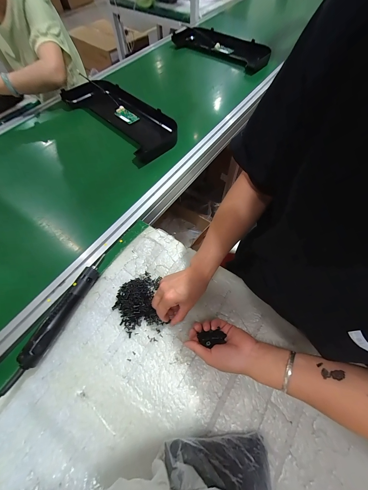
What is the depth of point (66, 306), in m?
0.393
